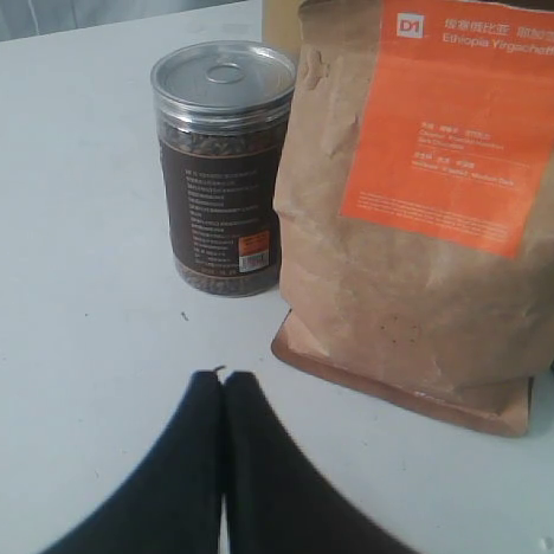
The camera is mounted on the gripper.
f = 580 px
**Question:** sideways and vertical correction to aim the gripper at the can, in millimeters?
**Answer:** right: 2mm, up: 17mm

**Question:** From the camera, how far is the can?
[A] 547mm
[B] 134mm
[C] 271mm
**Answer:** C

